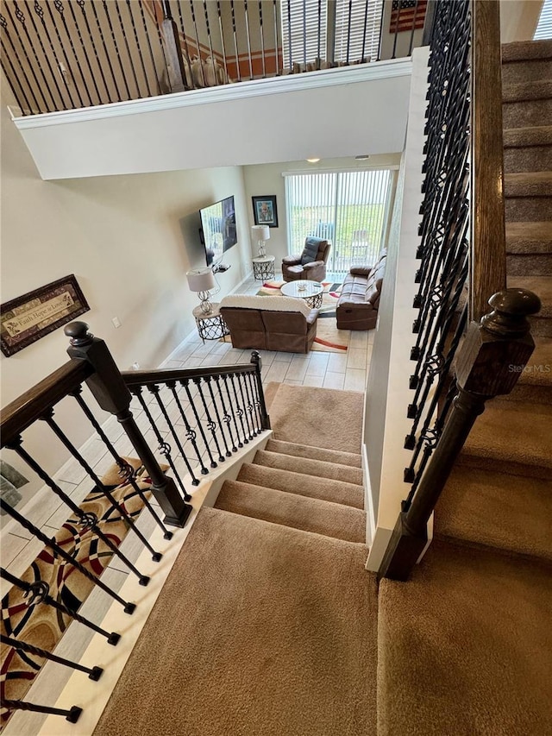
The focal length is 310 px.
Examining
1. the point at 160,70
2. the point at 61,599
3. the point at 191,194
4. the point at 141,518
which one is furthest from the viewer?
the point at 191,194

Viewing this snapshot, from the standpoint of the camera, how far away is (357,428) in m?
3.27

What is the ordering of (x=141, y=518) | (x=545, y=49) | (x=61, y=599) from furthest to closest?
1. (x=141, y=518)
2. (x=61, y=599)
3. (x=545, y=49)

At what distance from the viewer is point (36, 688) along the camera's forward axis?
180cm

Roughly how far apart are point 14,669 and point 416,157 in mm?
3911

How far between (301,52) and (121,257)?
4707 mm

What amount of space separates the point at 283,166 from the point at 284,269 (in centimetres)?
222

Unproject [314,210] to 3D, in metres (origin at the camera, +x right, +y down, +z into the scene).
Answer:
(0.90, -3.71, 7.20)

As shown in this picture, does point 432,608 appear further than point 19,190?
No

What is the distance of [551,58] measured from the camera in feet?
5.60

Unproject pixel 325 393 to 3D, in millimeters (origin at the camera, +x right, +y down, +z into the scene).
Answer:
(618, 312, 3816)

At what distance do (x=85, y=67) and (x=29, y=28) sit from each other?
0.44 meters

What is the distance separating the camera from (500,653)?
93 centimetres

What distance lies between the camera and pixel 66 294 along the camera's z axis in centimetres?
321

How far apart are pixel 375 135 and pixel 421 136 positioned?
51 cm

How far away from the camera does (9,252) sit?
2.68m

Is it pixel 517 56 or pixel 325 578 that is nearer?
pixel 325 578

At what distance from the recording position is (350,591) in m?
1.18

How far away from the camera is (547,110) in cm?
162

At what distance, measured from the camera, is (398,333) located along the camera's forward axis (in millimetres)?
1384

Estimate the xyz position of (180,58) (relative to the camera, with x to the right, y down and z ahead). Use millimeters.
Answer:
(-716, -2326, 2301)

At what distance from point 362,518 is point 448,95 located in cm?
197
